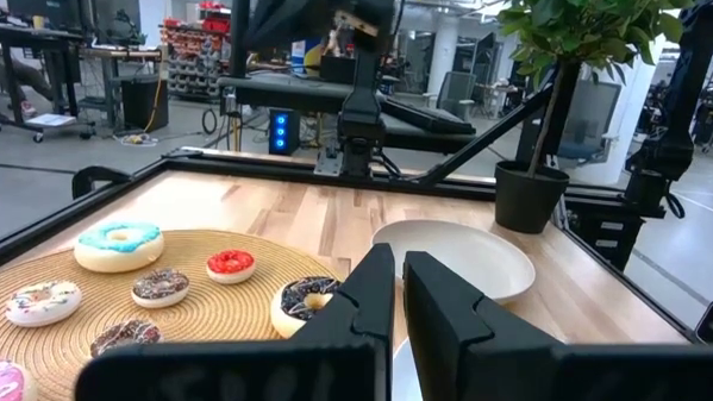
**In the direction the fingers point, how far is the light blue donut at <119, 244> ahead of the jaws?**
That'd be 28.3 centimetres.

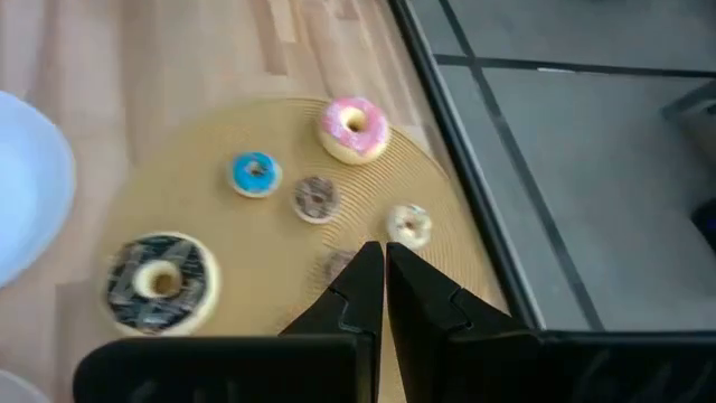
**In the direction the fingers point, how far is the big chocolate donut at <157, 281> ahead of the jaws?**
That'd be 14.5 centimetres.

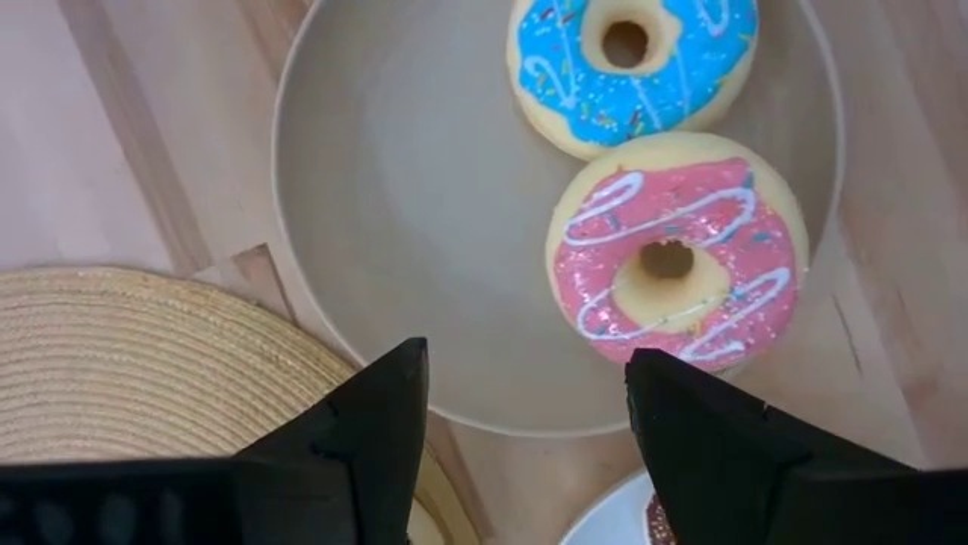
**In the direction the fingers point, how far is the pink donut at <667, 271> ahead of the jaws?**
That'd be 5.9 centimetres.

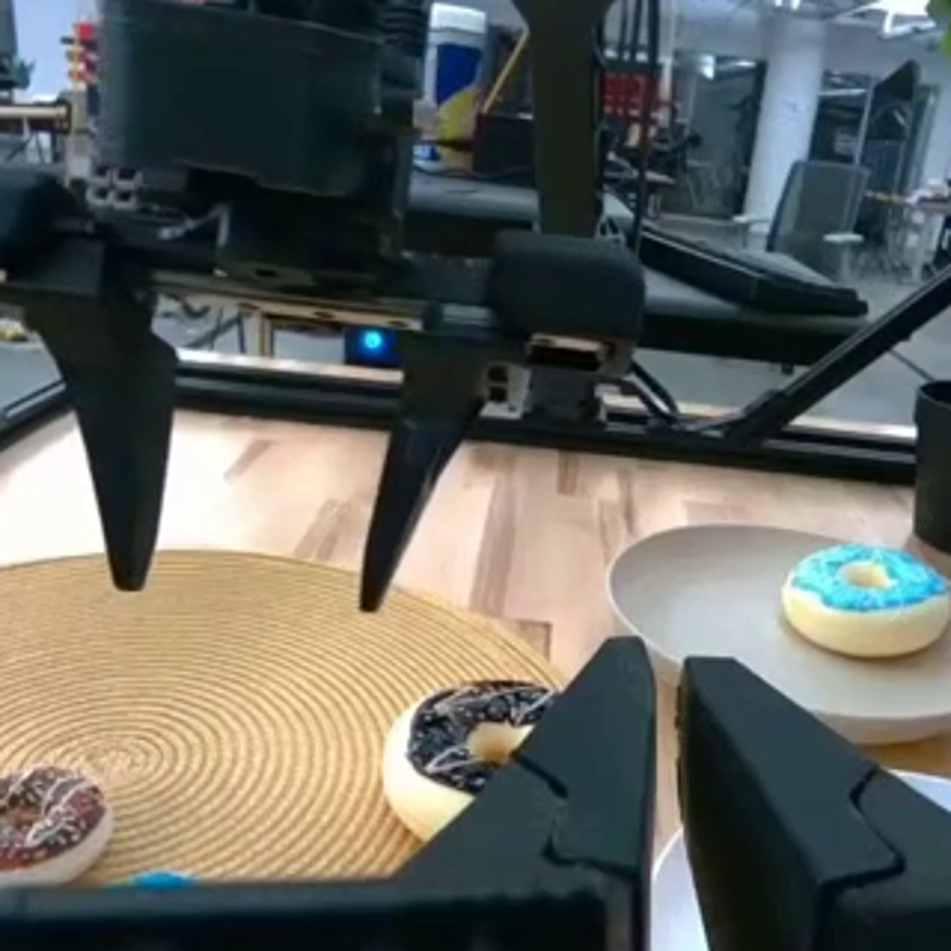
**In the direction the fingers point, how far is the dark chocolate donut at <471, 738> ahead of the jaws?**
That'd be 20.0 centimetres.

